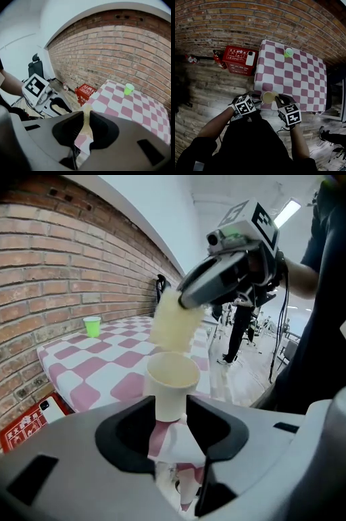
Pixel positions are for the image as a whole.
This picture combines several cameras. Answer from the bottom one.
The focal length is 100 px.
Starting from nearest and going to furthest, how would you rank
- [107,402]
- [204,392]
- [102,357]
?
[107,402] < [204,392] < [102,357]

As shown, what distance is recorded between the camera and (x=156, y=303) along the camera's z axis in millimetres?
1192

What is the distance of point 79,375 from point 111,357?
10.8 cm

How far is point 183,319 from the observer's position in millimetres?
145

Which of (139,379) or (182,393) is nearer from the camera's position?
(182,393)

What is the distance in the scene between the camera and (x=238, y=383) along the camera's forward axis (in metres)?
1.468

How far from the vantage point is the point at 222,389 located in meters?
1.316

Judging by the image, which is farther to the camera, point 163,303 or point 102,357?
point 102,357

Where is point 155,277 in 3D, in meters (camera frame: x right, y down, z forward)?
(-0.189, -0.783, 0.994)

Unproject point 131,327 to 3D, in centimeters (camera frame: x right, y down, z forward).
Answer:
(-24.5, -12.2, 57.4)

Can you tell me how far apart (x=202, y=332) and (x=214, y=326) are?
0.779 metres

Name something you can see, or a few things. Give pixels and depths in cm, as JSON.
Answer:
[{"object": "sponge", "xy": [174, 326], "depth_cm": 15.0}, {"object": "cup", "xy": [172, 377], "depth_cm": 19.7}]

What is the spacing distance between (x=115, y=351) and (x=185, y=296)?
30.2 centimetres

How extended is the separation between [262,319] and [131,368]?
5.125m

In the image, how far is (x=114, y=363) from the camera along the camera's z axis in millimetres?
269

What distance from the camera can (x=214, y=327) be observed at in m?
1.421

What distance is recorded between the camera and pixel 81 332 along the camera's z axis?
1.316 feet

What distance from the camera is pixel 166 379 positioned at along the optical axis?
197 millimetres
